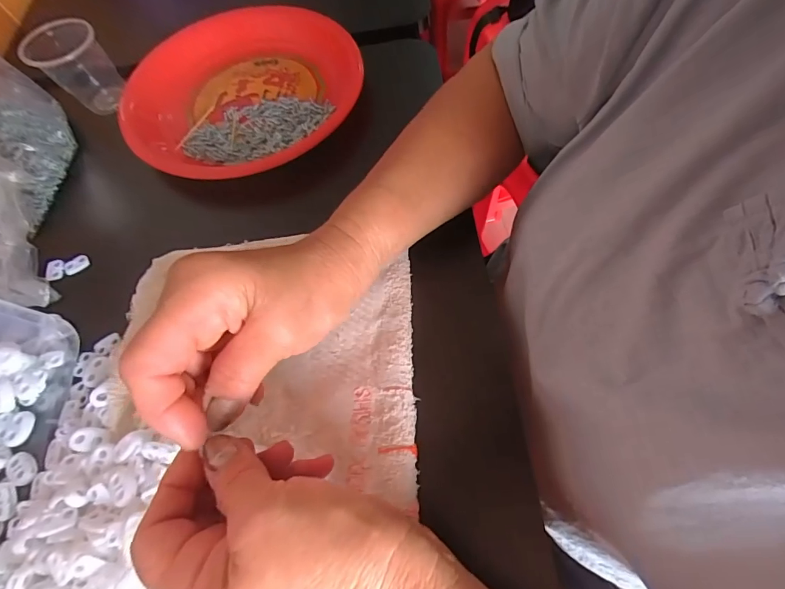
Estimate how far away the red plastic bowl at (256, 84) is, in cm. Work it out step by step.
Opposite edges: (121, 133), (361, 53)
Physical size ≈ 24.5 cm
Apparent size = √((361 − 121)² + (133 − 53)²) = 253 px
Focal length ≈ 410 px
Distance from the camera = focal length × physical size / apparent size = 410 × 24.5 / 253 = 39.7 cm
